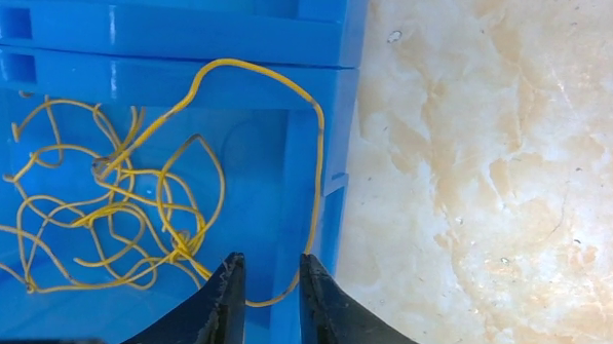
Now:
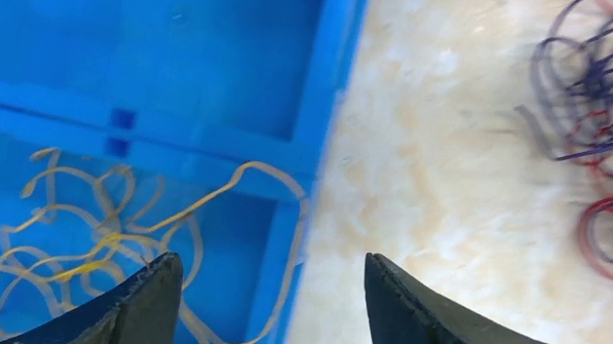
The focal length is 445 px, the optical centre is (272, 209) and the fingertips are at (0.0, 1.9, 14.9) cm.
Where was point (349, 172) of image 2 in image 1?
[402, 50]
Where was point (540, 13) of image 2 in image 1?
out of view
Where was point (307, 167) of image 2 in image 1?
[323, 55]
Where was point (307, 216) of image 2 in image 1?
[327, 126]
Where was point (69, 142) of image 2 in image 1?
out of view
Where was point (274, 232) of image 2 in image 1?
[290, 151]
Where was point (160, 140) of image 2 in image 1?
[67, 48]
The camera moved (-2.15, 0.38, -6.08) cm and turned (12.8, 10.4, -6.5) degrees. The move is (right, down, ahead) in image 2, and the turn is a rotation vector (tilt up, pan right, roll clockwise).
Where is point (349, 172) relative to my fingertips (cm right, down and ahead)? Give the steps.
Match in image 1: (402, 50)
Lens distortion: small
With the camera's turn undone = (402, 50) rotated by (-12.8, -10.4, 6.5) degrees = (324, 169)
Shift in x = 324 − 349 = -25 px
Pixels from centre = 324 − 272 = 52 px
Depth = (focal length × move right − pixels from centre × move ahead) ÷ shift = (445 × (-2.15) − 52 × (-6.08)) ÷ (-25) = (-956.75 − (-316.16)) ÷ (-25) = -640.59 ÷ (-25) = 25.6 cm
Right of the camera = (x − centre x) × depth ÷ focal length = (349 − 272) × 25.6 ÷ 445 = 4.4 cm
Down from the camera = (y − centre y) × depth ÷ focal length = (172 − 209) × 25.6 ÷ 445 = -2.1 cm
From the fingertips = (right, down, depth) − fingertips = (4.4, -2.1, 25.6) − (0.0, 1.9, 14.9) = (4.4, -4.0, 10.7) cm
Is that point where the fingertips would close? no
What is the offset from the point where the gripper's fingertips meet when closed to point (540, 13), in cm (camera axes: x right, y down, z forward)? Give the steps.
Match in image 1: out of view, so can't triangulate
Estimated depth ≈ 22.6 cm
Right of the camera ≈ 13.8 cm
Down from the camera ≈ -10.1 cm
From the fingertips = (right, down, depth) − fingertips = (13.8, -10.1, 22.6) − (0.0, 1.9, 14.9) = (13.8, -12.0, 7.7) cm
Is that point where the fingertips would close? no
